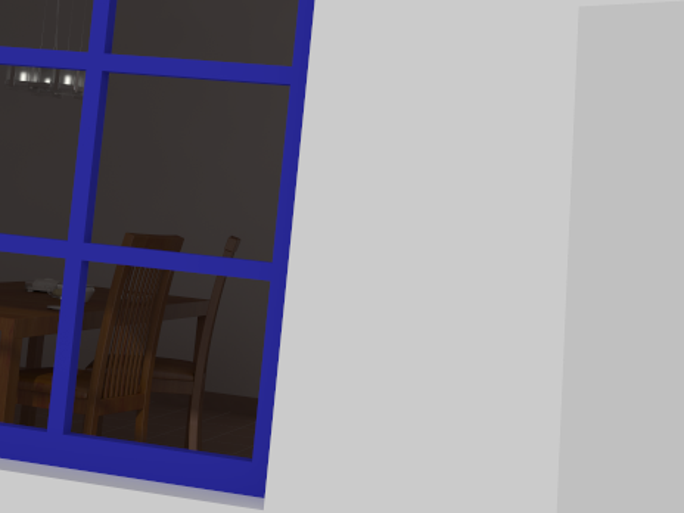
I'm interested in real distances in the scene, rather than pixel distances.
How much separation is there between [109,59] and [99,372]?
2600 millimetres

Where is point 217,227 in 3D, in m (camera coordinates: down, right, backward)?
(-0.17, -0.73, -7.74)

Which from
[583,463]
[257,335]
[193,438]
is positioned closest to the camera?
[583,463]

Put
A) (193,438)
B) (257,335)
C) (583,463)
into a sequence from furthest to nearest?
1. (257,335)
2. (193,438)
3. (583,463)

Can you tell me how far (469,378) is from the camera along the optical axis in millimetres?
2058

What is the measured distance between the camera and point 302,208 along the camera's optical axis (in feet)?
7.00

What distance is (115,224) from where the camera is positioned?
26.0 ft

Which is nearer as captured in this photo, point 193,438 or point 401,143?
point 401,143

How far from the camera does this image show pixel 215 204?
25.4ft

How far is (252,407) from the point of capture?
7.68 m

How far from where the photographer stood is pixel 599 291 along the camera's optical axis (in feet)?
6.56

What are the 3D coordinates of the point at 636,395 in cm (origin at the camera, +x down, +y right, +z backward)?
(21, 45, -199)

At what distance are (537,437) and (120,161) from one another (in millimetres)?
6176

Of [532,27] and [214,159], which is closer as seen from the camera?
[532,27]

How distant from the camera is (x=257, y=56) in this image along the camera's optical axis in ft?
25.2

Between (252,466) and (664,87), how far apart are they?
929mm

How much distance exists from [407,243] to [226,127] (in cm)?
575

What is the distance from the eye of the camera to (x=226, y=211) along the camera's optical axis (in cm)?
773

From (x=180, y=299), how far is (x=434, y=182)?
412 centimetres

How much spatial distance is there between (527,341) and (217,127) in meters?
5.87

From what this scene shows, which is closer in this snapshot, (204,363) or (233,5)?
(204,363)

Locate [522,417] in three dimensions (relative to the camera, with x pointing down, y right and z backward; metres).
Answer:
(0.25, 0.28, -2.03)

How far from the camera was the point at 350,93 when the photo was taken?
2110mm
